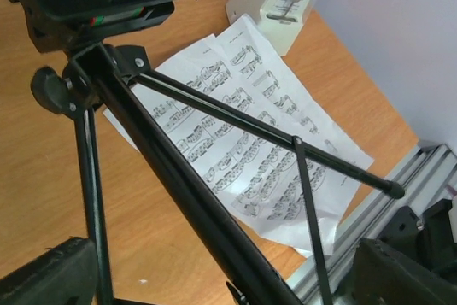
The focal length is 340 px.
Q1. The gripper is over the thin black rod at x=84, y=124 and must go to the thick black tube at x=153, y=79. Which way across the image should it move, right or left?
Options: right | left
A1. right

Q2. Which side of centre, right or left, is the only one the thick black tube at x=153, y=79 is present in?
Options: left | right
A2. left

